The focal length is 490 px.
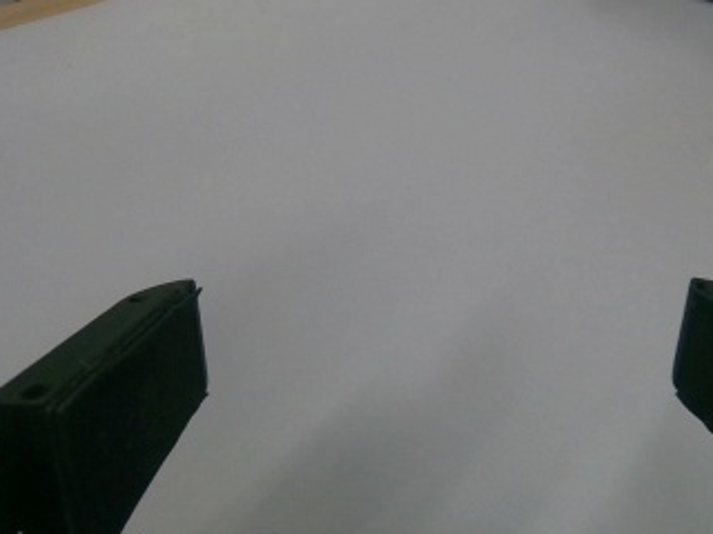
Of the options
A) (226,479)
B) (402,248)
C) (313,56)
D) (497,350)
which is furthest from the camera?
(313,56)

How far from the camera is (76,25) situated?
31.1cm

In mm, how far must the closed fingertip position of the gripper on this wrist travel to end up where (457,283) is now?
64

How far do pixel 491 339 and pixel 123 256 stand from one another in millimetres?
138

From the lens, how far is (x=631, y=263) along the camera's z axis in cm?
17.7

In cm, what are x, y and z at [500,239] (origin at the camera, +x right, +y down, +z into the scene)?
(5.7, -1.1, 18.7)

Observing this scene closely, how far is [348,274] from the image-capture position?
17.8 centimetres

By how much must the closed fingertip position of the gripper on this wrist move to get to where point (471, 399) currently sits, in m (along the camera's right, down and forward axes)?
(0.018, 0.033, 0.032)

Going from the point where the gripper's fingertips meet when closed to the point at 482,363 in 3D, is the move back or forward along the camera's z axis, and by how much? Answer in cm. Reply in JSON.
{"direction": "forward", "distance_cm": 4.0}

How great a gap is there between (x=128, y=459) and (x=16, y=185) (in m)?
0.194

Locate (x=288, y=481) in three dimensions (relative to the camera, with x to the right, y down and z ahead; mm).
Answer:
(-18, 58, 132)

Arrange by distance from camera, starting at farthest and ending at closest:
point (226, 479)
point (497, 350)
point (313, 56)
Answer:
1. point (313, 56)
2. point (497, 350)
3. point (226, 479)

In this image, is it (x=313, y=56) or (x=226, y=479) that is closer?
(x=226, y=479)

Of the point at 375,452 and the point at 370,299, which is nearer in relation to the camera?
the point at 375,452

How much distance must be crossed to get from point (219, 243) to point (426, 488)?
11.6cm

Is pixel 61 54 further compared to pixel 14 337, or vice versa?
pixel 61 54

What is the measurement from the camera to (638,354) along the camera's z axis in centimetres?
15.2

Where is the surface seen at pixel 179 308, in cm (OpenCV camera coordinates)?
(-3.0, 0.7, 8.4)

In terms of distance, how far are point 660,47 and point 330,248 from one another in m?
0.251

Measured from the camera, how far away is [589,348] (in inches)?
6.09

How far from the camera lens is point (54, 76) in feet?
0.892

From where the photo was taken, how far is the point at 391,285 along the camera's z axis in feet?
0.572

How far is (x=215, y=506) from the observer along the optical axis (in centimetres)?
12.9

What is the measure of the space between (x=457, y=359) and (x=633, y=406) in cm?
5.5

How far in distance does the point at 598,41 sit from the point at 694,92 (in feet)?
0.222

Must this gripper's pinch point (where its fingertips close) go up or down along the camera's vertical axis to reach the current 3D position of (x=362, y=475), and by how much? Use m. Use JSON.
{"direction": "down", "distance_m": 0.050}

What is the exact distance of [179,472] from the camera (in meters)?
0.135
